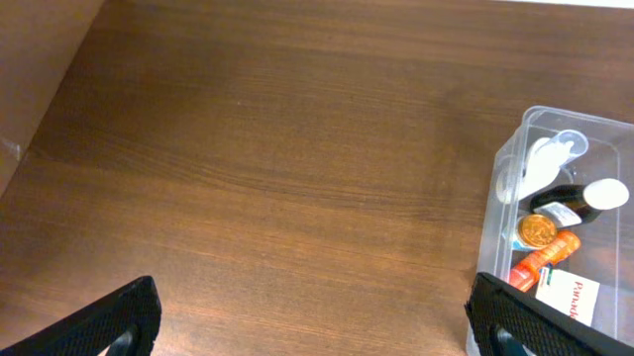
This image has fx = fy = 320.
The forward offset of the orange cylindrical tube from the gripper's fingertips along the gripper's pointing direction is 9.5 inches.
The left-right offset of the orange cylindrical tube with respect to the end effector is 11.5 inches to the right.
